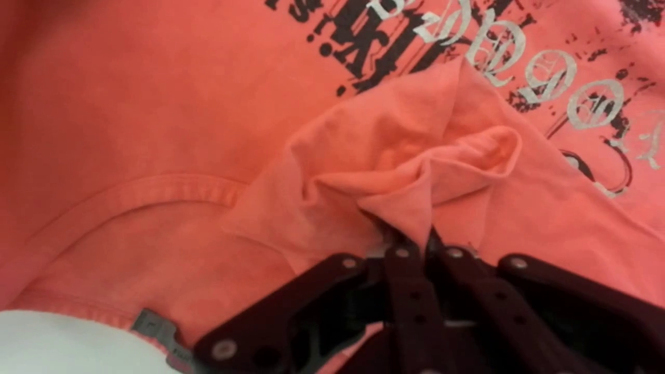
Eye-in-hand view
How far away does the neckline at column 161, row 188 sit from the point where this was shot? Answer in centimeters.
Around 16.8 cm

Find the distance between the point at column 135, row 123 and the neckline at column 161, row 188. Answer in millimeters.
Around 29 mm

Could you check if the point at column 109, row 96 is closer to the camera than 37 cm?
Yes

